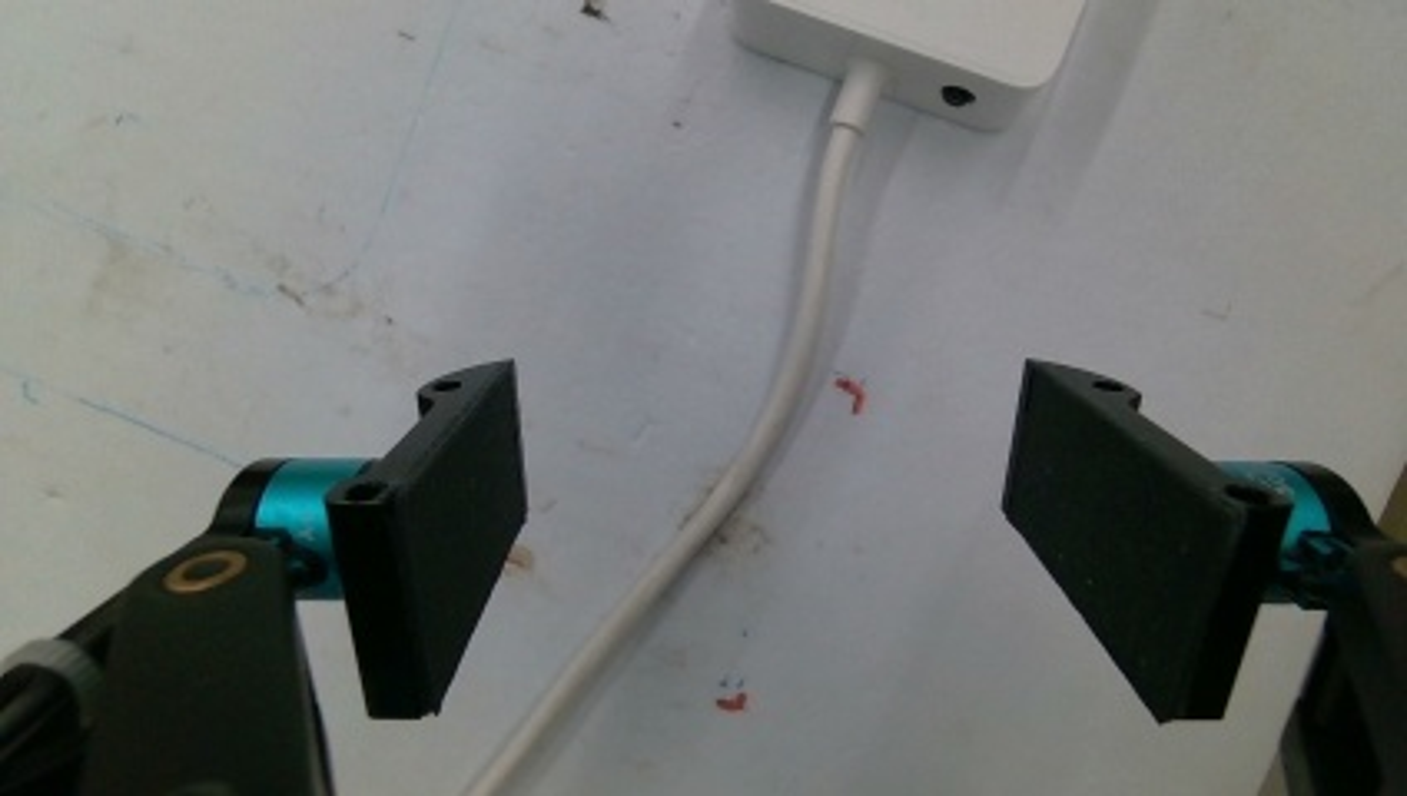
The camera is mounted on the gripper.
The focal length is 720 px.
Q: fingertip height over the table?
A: 0.098 m
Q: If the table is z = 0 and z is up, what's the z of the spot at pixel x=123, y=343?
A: 0.000 m
